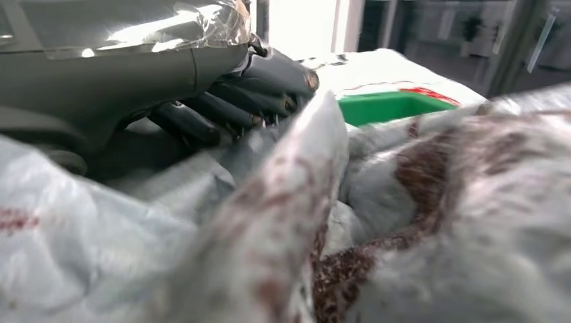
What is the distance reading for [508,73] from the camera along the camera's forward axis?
7.385ft

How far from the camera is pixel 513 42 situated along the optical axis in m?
2.204

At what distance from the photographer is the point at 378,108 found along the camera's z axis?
0.285m
